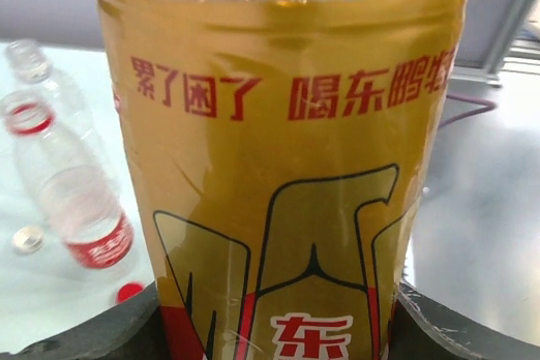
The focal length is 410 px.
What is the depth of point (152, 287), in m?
0.116
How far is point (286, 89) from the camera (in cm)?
6.2
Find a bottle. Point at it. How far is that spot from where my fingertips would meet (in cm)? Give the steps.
Where the fingertips would meet: pixel (284, 270), depth ≈ 14.9 cm
Bottle: pixel (61, 173), depth ≈ 32.6 cm
Ahead = object depth - fingertip depth = 32.6 - 14.9 = 17.7 cm
Right of the fingertips ≈ -18.3 cm
Down from the fingertips ≈ -5.8 cm
Distance = √(ahead² + right² + down²) = √(17.7² + (-18.3)² + (-5.8)²) = 26.1 cm
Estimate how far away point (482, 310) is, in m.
0.449
